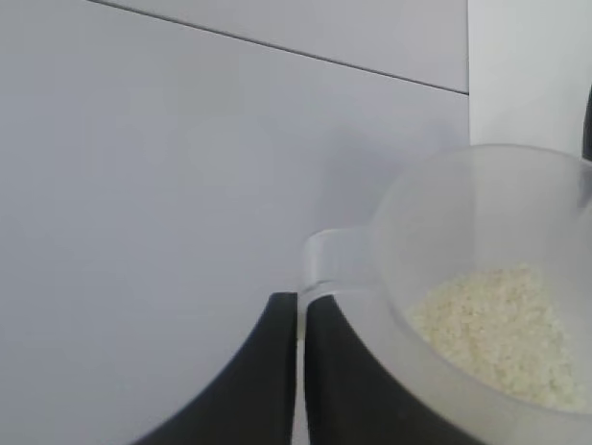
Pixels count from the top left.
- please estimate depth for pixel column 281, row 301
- 11.1 cm.
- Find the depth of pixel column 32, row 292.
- 27.7 cm.
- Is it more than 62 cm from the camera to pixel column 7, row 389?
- No.
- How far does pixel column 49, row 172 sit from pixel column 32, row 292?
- 6.8 cm.
